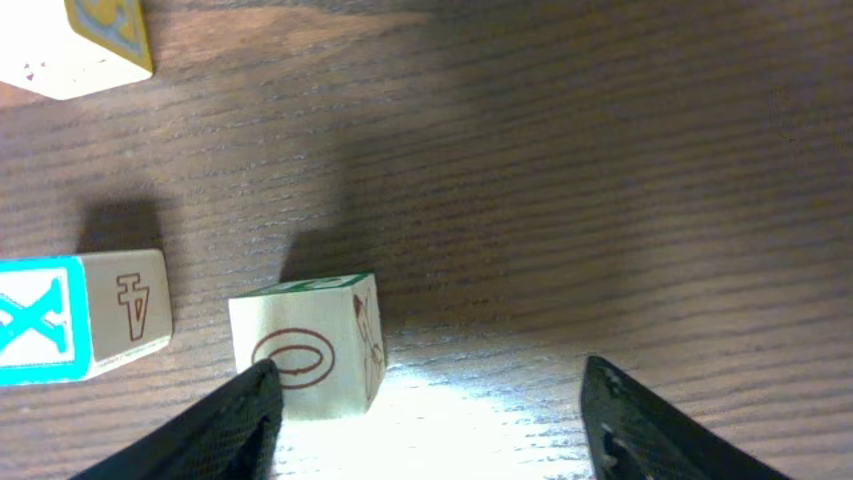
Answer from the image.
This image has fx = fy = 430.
[request] Nudge the cyan-marked block at x=84, y=302 a little rightward in the picture: are the snail-picture block at x=303, y=322 and the cyan-marked block at x=84, y=302 then further apart or closer together?
[reply] closer together
[request] If the robot grabbed the cyan-marked block at x=84, y=302 when it meant to grab the snail-picture block at x=303, y=322, did it err to the right or left?
[reply] left
